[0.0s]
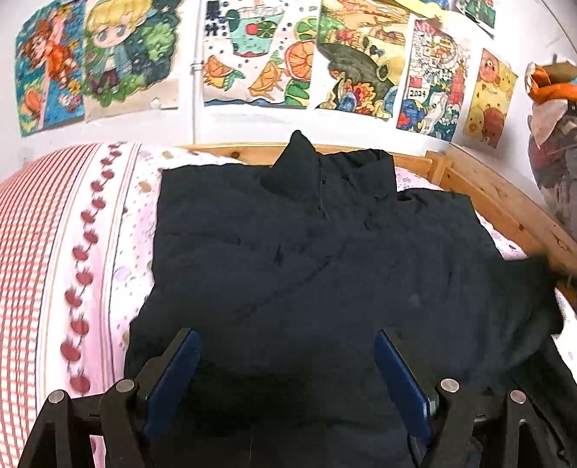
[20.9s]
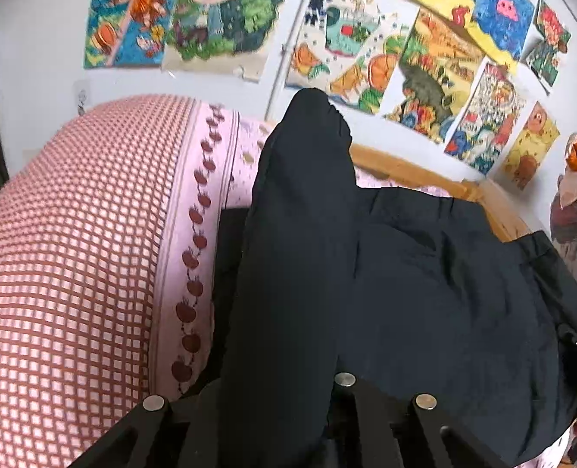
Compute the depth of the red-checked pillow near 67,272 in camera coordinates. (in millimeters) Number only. 142
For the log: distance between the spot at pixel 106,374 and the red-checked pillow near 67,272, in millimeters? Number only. 79
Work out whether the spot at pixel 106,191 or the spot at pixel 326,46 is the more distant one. spot at pixel 326,46
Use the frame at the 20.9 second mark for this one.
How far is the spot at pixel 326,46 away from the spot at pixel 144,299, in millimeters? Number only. 634
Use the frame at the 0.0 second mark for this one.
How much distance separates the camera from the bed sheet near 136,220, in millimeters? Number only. 276
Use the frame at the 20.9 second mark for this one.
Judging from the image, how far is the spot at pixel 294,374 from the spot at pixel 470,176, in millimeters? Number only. 1002
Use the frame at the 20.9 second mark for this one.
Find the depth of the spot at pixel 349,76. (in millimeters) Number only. 568
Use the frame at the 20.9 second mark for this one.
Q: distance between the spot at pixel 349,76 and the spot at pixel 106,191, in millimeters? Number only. 600
